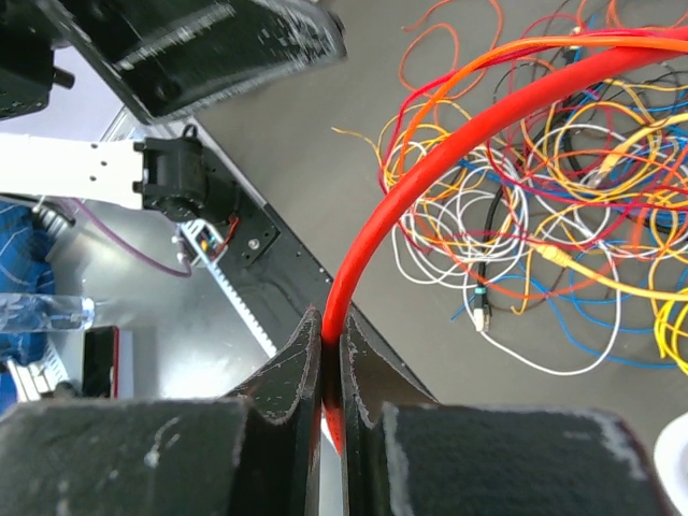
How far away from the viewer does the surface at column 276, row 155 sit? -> Approximately 57.3 centimeters.
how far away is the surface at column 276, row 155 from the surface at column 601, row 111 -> Approximately 38.0 centimeters.
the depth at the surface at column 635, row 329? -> Approximately 37.2 centimeters.
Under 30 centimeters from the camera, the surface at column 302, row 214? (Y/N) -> N.
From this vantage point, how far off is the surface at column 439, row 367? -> Approximately 44.6 centimeters.
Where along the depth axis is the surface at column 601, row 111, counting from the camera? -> Approximately 40.1 centimeters.
